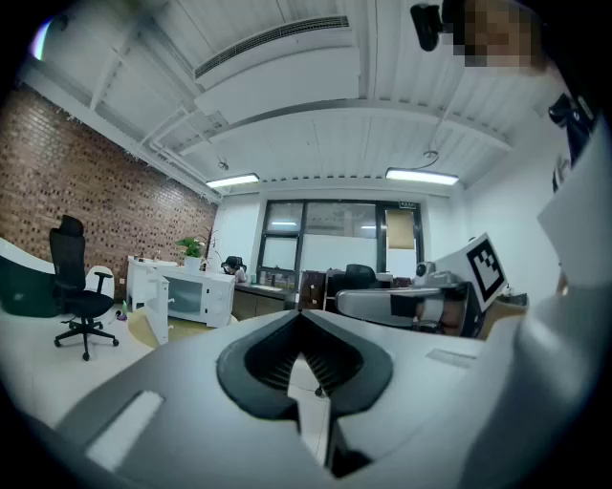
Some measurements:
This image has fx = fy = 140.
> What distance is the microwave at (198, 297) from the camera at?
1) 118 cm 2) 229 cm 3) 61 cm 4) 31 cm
3
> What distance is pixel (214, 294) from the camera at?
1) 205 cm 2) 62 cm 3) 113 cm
2
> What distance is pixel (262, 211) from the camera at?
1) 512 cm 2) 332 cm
2
